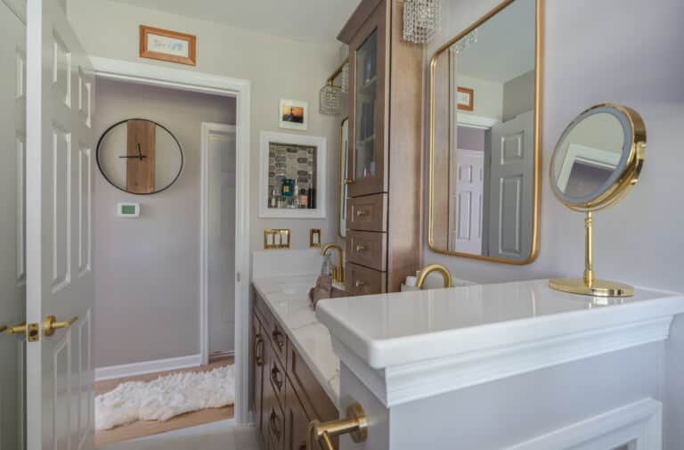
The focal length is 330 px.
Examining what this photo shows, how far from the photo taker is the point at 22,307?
45.9 inches

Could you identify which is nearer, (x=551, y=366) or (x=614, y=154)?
(x=551, y=366)

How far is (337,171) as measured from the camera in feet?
7.47

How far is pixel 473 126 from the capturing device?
1100 mm

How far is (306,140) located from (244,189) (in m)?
0.53

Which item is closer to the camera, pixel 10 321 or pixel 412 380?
pixel 412 380

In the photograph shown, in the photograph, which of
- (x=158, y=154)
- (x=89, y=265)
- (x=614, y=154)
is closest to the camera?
(x=614, y=154)

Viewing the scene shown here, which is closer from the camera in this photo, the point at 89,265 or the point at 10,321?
the point at 10,321

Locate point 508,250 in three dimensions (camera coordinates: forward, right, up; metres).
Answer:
(0.97, 0.50, -0.08)

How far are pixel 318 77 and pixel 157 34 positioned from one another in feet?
3.22

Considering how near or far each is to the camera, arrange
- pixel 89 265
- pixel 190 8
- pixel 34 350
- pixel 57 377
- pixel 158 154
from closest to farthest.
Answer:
pixel 34 350 < pixel 57 377 < pixel 89 265 < pixel 190 8 < pixel 158 154

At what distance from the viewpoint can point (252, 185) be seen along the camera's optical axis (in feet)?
6.84

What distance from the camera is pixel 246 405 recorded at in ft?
6.82

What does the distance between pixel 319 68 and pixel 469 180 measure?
1.58 m

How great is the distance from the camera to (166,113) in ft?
8.91

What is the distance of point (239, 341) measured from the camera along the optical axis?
6.86 feet

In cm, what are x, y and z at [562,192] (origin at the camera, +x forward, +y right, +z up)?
(72, 49, 7)

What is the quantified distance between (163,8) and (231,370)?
259 centimetres

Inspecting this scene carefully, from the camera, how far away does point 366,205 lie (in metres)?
1.37

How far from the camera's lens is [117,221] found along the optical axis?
103 inches

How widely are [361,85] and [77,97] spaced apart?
1.22 meters

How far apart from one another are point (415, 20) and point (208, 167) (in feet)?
7.25

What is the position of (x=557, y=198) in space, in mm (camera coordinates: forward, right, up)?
(723, 478, 59)
